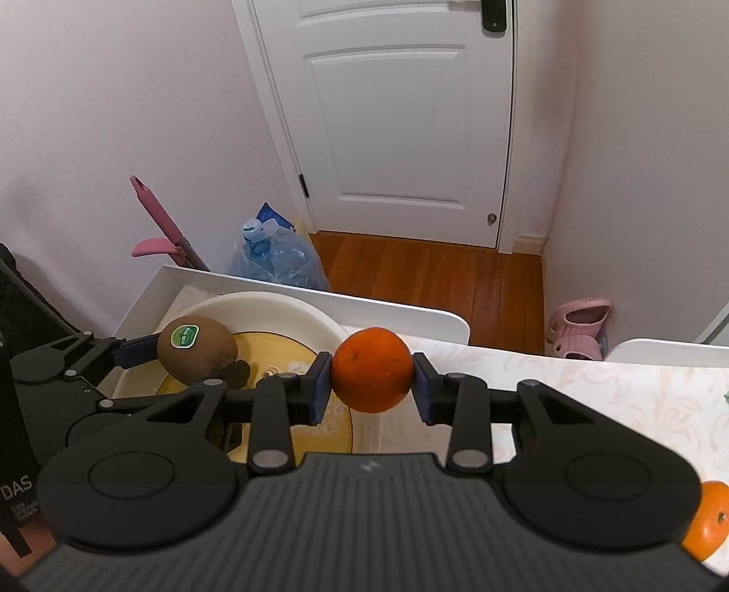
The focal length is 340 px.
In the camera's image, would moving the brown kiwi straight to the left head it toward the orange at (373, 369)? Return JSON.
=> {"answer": "no"}
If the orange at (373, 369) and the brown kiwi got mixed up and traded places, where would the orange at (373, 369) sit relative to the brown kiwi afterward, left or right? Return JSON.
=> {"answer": "left"}
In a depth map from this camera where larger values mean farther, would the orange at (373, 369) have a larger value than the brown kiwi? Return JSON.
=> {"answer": "no"}
